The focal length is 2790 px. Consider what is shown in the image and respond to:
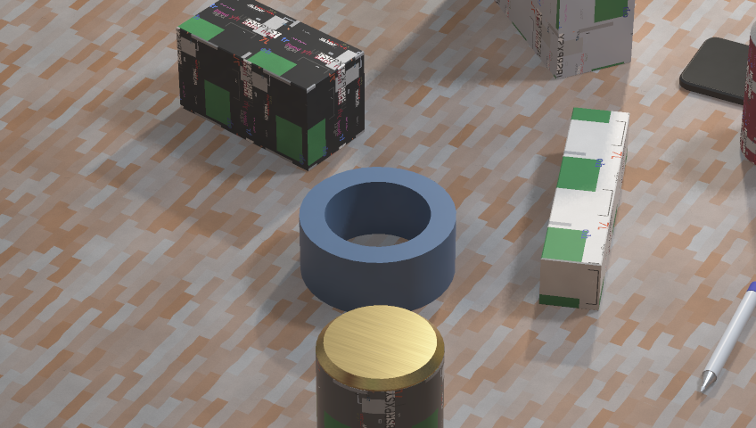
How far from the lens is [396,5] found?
90.16 inches

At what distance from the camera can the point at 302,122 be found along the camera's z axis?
2.086m

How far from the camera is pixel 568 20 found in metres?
2.175

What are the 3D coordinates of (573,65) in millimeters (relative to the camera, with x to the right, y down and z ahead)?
(154, -117, 2203)

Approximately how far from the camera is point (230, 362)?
1.936m

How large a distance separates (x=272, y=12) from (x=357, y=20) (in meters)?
0.143

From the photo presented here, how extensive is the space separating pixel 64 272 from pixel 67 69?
0.257 meters

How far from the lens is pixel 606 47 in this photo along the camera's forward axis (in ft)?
7.237

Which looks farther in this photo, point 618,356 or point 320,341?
point 618,356

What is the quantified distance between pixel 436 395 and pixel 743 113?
746 millimetres

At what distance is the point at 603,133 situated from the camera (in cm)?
207.8

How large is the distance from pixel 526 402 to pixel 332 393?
0.503 meters

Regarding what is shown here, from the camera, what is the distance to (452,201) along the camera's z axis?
2.002 metres

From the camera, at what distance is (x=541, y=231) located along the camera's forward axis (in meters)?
2.052

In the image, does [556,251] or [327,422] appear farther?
[556,251]

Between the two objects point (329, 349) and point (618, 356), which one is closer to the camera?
point (329, 349)

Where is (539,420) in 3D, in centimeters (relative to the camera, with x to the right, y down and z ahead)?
(10.9, 13.9, 188.8)

